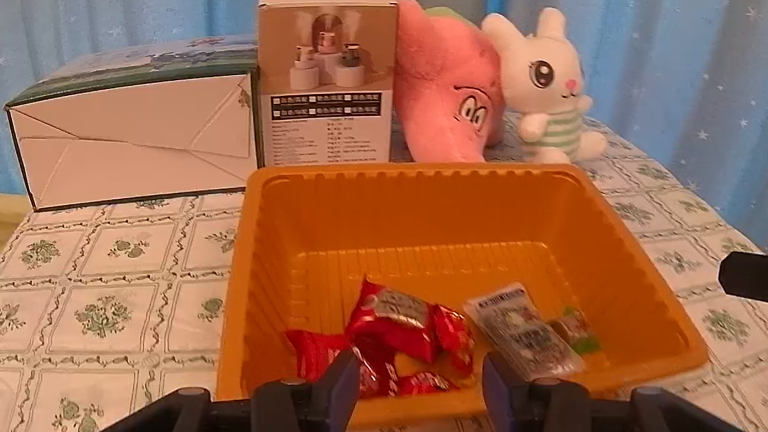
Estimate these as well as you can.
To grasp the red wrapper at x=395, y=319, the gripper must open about 3.6 cm.
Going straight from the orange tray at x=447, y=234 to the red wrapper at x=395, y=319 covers 12.3 cm.
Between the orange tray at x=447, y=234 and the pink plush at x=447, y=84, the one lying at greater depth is the pink plush.
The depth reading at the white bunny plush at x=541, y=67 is 45.7 cm.
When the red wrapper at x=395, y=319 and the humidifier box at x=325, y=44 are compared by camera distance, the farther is the humidifier box.
